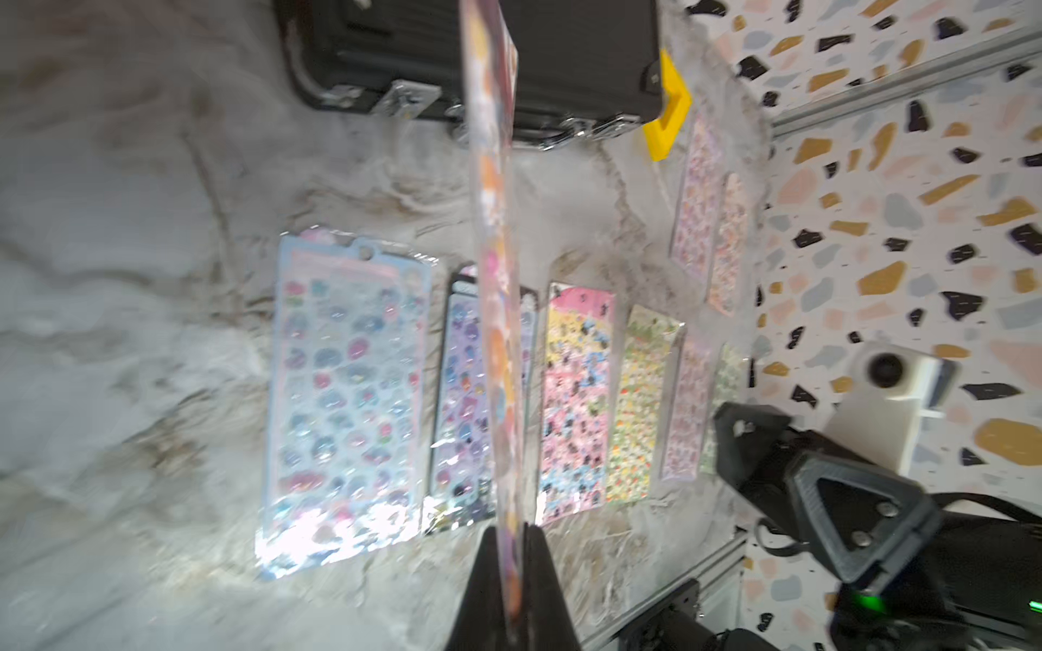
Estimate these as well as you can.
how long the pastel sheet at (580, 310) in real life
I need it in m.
Approximately 0.215 m.
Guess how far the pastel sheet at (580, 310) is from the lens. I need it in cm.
Approximately 36.4 cm.
